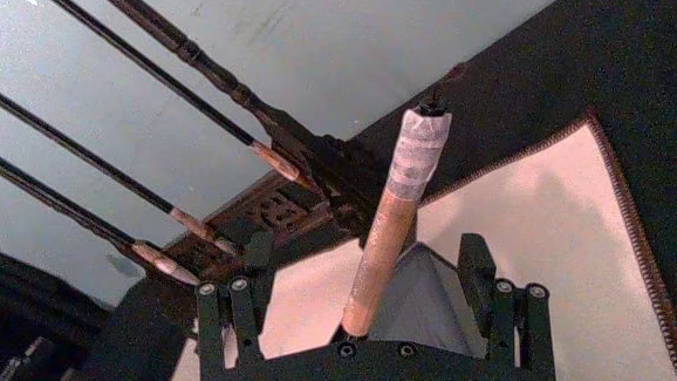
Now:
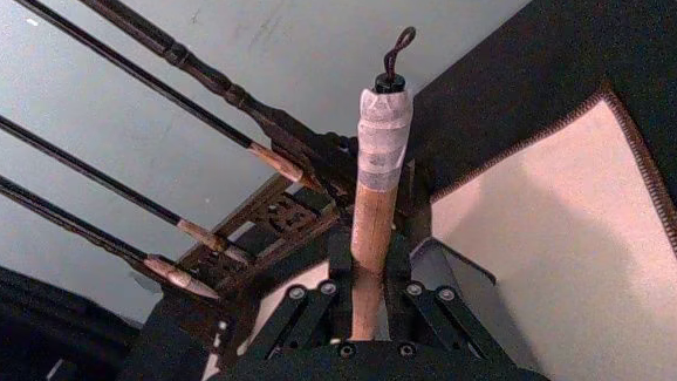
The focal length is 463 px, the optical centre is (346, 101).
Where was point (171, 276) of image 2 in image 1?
[158, 262]
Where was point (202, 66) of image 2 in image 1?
[211, 64]
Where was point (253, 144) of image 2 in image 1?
[254, 142]
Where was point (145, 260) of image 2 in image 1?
[133, 245]
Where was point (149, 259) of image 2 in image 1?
[136, 245]
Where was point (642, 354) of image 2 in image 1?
[604, 359]
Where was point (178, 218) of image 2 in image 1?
[171, 207]
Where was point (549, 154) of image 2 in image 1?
[533, 170]
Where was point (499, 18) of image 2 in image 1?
[493, 35]
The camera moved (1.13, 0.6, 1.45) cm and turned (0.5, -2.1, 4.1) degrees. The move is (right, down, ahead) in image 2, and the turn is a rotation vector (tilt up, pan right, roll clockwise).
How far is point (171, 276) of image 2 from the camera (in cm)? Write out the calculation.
Same point in image 1: (158, 262)
Lens distortion: small
Corrected for the turn = (158, 262) rotated by (-0.5, 2.1, -4.1) degrees = (189, 277)
Parallax in x = 189 - 171 = 18 px
Pixels from centre = 189 - 346 = -157 px
Depth = (focal length * move right - pixels from centre * move ahead) / parallax = (463 * 1.13 - (-157) * 1.45) / 18 = (523.19 - (-227.65)) / 18 = 750.84 / 18 = 41.7 cm
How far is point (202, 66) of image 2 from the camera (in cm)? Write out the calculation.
Same point in image 1: (211, 64)
Lens distortion: small
Corrected for the turn = (211, 64) rotated by (-0.5, 2.1, -4.1) degrees = (227, 77)
Parallax in x = 227 - 202 = 25 px
Pixels from centre = 227 - 346 = -119 px
Depth = (focal length * move right - pixels from centre * move ahead) / parallax = (463 * 1.13 - (-119) * 1.45) / 25 = (523.19 - (-172.55)) / 25 = 695.74 / 25 = 27.8 cm
